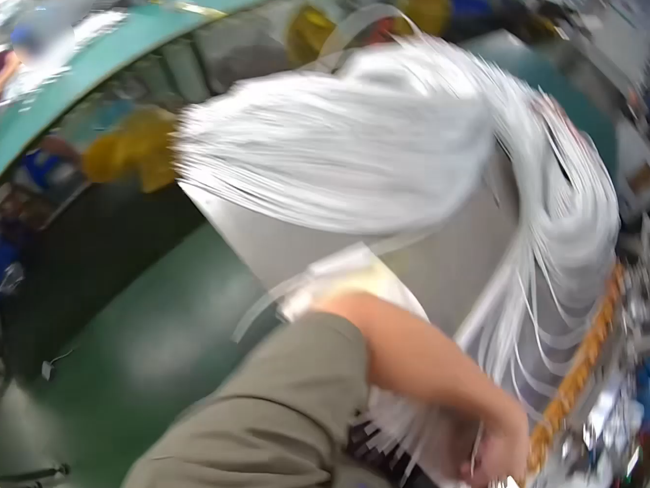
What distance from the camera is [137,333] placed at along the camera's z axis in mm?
1112

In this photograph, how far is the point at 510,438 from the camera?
0.744 feet

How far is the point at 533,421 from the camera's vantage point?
12.09 inches

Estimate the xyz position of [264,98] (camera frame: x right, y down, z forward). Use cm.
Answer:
(-7.9, -20.3, 37.7)

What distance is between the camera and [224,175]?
0.402 metres

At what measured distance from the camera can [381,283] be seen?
0.367m

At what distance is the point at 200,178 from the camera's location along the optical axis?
409 millimetres

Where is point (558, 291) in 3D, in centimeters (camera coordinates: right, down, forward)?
(39.8, 6.4, 39.0)

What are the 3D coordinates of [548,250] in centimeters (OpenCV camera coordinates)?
(37.3, -0.1, 39.7)

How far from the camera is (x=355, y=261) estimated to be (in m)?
0.374

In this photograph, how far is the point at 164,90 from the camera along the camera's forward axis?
5.565ft

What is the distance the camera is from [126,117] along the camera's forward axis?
1.072 metres
